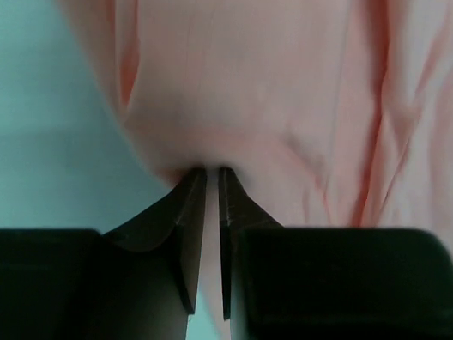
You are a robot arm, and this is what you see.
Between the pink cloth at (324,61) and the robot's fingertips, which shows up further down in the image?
the robot's fingertips

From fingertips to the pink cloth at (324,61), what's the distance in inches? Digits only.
2.7

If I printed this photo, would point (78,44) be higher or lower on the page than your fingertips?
higher

